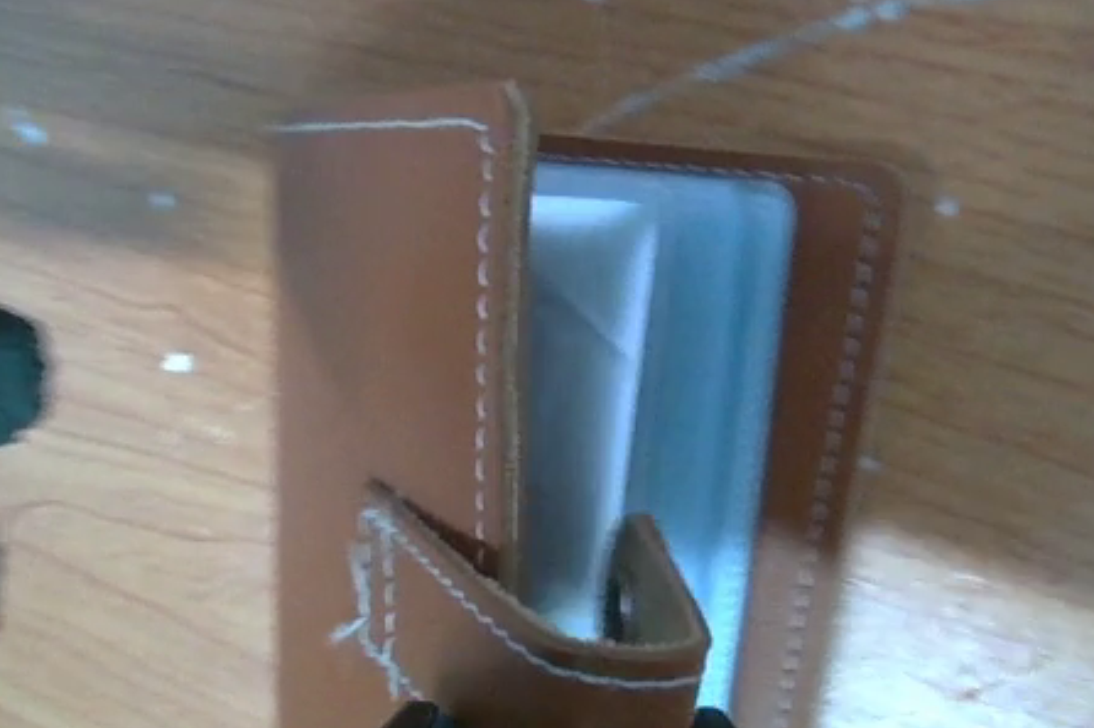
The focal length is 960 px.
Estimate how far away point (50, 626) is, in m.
0.195
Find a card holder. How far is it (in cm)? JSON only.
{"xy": [553, 337], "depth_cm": 11.9}
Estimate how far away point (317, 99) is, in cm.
14.3
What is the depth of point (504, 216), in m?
0.084
